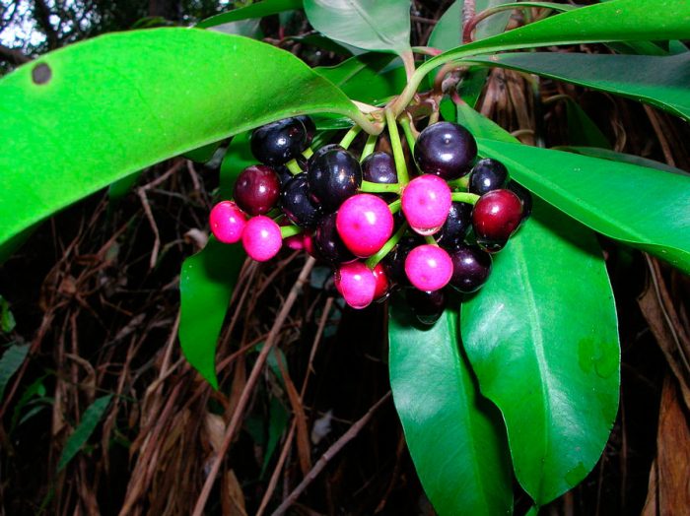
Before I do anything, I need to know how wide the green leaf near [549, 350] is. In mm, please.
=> 23
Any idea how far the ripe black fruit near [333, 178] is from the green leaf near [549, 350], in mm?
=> 45
